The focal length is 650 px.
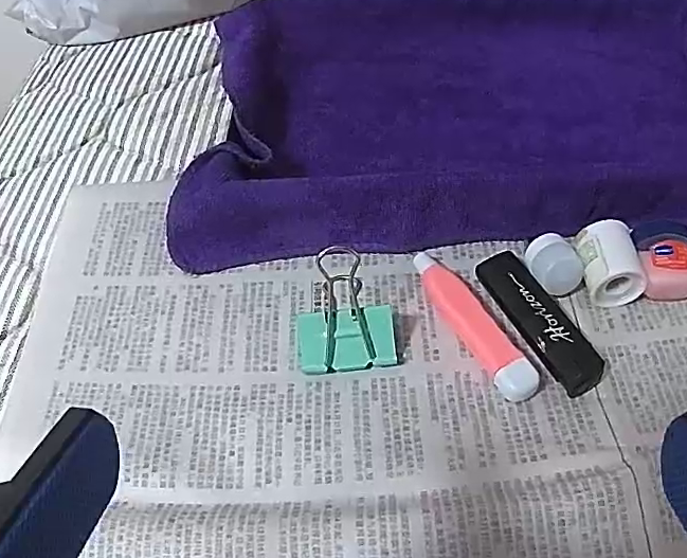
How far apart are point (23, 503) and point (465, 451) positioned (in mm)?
196

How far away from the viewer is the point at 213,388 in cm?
28.3

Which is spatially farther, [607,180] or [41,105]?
[41,105]

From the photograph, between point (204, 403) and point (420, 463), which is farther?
point (204, 403)

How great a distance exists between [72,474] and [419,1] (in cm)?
41.9

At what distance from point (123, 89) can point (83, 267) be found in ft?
0.574

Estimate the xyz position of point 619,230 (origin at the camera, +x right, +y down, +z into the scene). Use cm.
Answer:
(12.9, -2.2, 28.6)

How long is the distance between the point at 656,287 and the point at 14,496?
11.09 inches

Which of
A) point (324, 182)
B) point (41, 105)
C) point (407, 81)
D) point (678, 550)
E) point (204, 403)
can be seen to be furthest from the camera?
point (41, 105)

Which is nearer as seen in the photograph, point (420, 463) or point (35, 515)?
point (35, 515)

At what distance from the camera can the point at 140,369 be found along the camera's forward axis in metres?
0.291

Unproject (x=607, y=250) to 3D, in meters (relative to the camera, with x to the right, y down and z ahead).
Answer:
(0.120, -0.012, 0.280)

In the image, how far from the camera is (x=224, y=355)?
294mm

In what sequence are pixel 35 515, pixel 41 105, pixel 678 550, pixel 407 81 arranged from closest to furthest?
pixel 35 515
pixel 678 550
pixel 407 81
pixel 41 105

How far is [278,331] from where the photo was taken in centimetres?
30.1

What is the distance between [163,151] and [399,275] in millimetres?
180

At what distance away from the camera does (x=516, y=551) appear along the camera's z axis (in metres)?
0.216

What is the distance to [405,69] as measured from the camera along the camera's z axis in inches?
16.50

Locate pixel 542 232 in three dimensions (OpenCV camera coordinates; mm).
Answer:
(100, -23, 318)

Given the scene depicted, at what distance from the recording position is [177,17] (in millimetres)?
481

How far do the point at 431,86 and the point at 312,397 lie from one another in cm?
22.9

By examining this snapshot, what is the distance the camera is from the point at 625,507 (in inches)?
8.69

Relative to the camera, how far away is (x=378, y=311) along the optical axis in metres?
0.282
